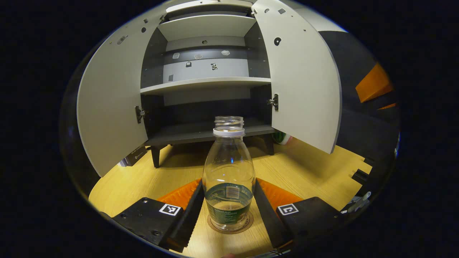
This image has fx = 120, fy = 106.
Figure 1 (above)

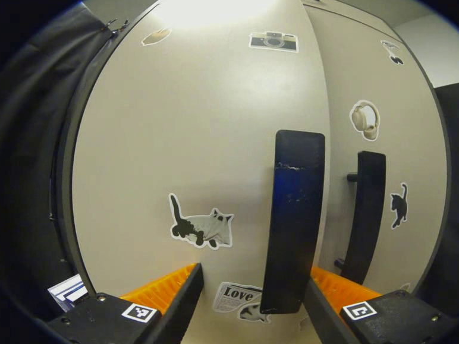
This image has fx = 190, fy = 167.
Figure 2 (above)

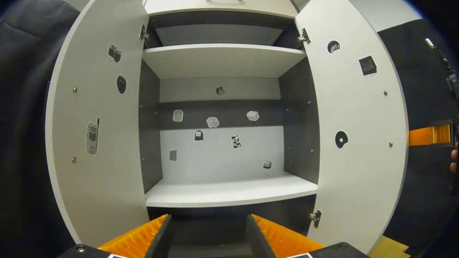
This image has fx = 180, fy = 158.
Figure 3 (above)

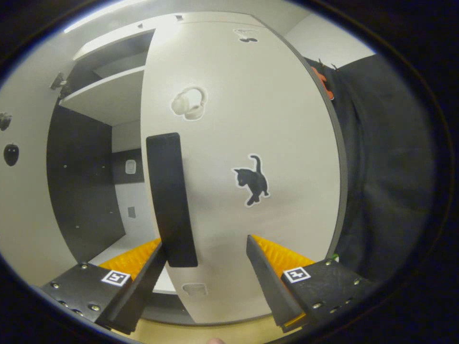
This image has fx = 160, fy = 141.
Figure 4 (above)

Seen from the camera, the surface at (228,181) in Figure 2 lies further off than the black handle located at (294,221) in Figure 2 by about 1.6in.
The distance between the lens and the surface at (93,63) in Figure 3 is 7.1in.
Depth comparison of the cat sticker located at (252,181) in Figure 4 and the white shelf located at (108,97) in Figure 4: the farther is the white shelf.
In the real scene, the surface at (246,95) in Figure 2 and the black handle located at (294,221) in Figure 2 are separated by 4.6in, point to point.
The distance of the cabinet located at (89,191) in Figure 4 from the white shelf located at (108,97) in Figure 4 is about 10.7in.
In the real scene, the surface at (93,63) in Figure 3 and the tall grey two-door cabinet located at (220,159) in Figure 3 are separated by 22.3in, point to point.
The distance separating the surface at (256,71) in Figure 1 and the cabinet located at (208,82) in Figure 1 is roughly 12.2in.
